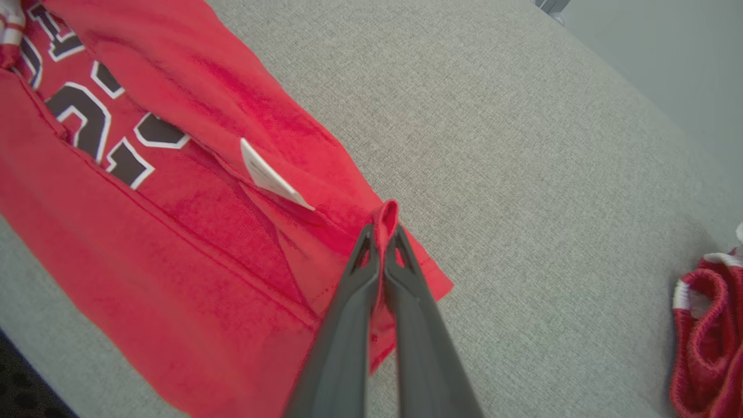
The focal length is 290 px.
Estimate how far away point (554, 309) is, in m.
0.172
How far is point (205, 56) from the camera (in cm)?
15.4
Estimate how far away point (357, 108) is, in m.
0.184
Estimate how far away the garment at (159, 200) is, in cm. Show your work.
True size ≈ 15.1 cm
Opposite edges: (66, 291), (279, 86)
Size in the image = √((279 - 66)² + (291 - 86)²) = 296 px
Depth = focal length · true size / size in the image = 290 · 15.1 / 296 = 14.8 cm
